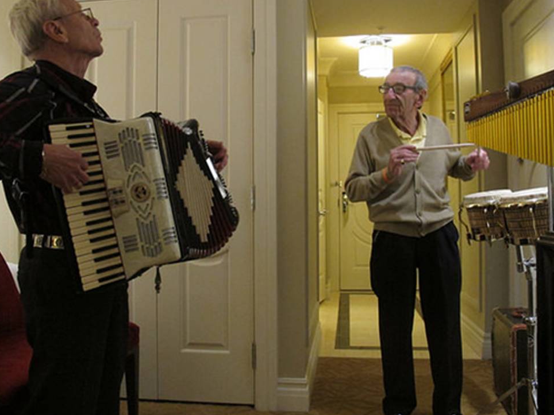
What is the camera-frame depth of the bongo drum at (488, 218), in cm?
180.7
